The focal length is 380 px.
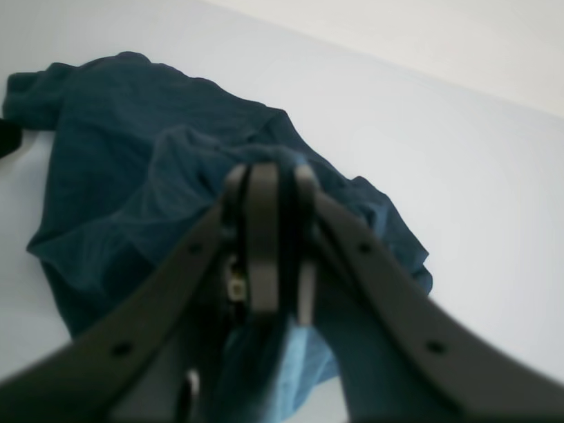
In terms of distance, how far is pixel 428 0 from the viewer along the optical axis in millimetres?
473

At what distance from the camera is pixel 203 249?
3.22 inches

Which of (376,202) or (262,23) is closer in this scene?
(376,202)

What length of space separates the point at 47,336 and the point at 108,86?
0.24 m

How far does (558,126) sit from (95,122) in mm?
560

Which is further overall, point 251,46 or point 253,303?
point 251,46

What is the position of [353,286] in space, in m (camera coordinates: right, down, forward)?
(0.014, 0.014, 0.073)

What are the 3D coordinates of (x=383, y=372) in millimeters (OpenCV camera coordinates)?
(17, 27, 64)

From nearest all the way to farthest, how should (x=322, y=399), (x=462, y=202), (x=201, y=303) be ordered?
(x=201, y=303) < (x=322, y=399) < (x=462, y=202)

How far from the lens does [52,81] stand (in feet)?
1.27

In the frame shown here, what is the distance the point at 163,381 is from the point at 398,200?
366 millimetres

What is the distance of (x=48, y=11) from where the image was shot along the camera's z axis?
49.5cm

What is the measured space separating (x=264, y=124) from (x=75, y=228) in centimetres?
22.1

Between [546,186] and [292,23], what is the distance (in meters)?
0.39

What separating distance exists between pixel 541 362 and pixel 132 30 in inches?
22.85

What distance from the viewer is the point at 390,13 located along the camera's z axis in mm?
499

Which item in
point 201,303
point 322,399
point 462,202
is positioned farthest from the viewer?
point 462,202

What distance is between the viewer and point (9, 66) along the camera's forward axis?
0.43 m

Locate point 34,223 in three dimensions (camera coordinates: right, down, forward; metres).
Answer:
(-0.216, 0.011, 0.329)

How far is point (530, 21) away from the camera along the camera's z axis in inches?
17.80

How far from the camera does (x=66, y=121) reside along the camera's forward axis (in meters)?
0.35

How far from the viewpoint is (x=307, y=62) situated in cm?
50.5
